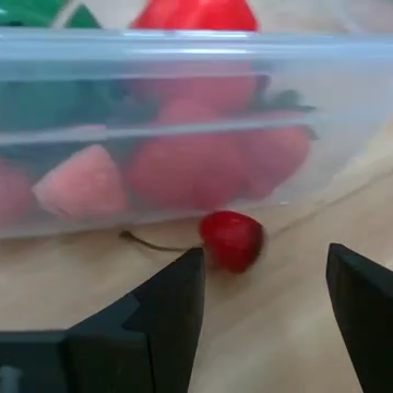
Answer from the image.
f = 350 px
Depth to the small red cherry at 233,240, please. No need to be exact. Reply in plain English.
=> Roughly 5 inches from the viewpoint.
